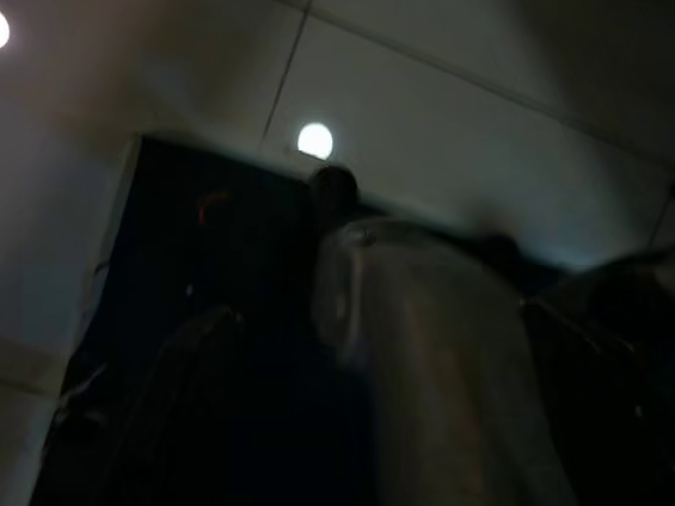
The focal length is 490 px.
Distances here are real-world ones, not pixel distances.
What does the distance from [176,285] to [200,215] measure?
92 mm

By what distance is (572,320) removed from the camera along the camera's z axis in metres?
0.096

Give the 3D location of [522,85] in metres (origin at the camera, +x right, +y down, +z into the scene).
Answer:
(0.239, -0.217, 0.624)

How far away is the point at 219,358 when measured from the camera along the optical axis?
0.096 m

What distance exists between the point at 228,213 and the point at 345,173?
15.2 centimetres

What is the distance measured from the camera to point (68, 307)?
58.5cm

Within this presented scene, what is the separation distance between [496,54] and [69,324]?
62.7cm

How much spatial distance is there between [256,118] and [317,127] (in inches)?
2.91

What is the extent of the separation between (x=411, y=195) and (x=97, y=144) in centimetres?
38.0

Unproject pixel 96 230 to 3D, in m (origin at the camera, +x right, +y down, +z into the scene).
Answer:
(-0.287, -0.026, 0.573)

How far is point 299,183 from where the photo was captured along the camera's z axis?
0.603 metres

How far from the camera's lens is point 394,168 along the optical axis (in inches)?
24.13

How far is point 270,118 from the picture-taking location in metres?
0.582

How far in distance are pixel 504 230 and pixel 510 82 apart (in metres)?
0.191

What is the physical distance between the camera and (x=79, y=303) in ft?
1.924

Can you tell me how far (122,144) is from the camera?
1.827 ft

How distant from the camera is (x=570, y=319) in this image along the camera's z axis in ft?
0.317

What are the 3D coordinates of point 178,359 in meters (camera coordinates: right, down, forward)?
(-0.027, 0.018, 0.083)
